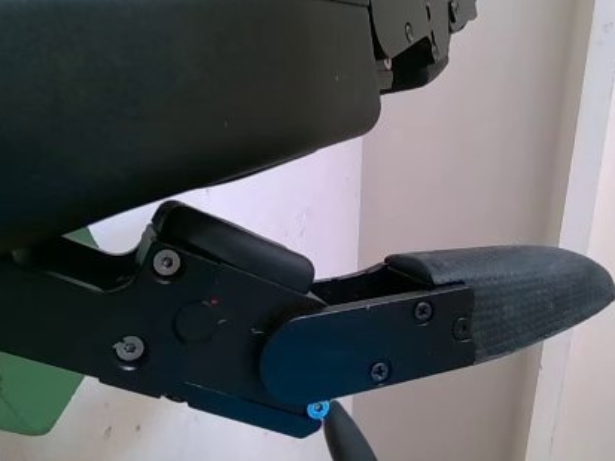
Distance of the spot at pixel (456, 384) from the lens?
77.7 cm.
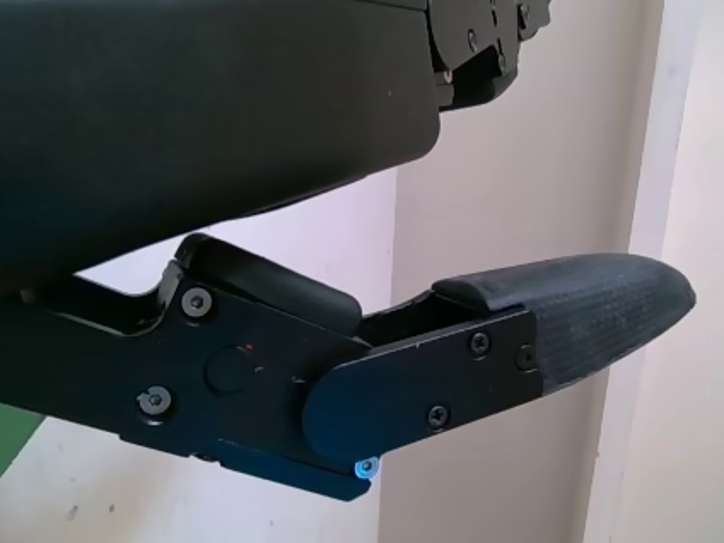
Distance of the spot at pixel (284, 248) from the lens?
41.3 cm.
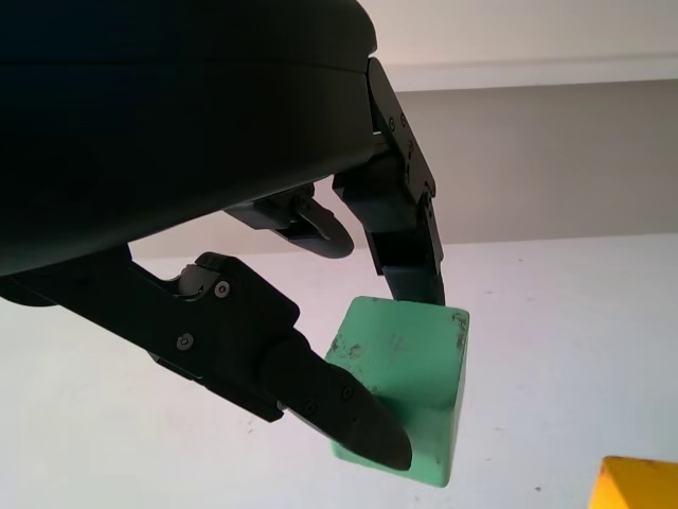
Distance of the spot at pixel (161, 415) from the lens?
33.8 cm.
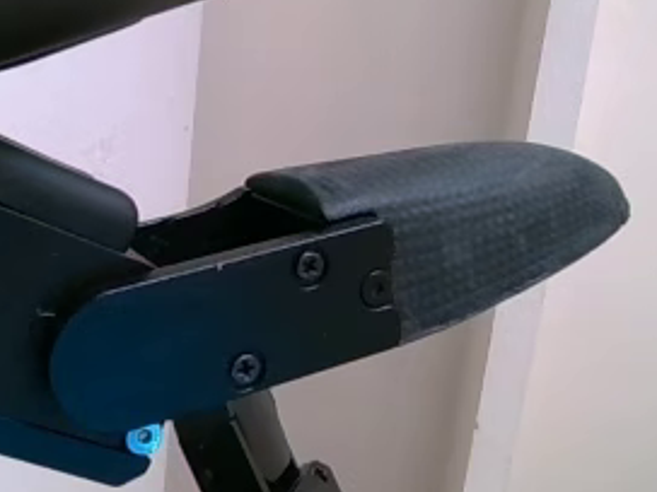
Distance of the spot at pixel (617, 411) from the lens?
91.6 cm.
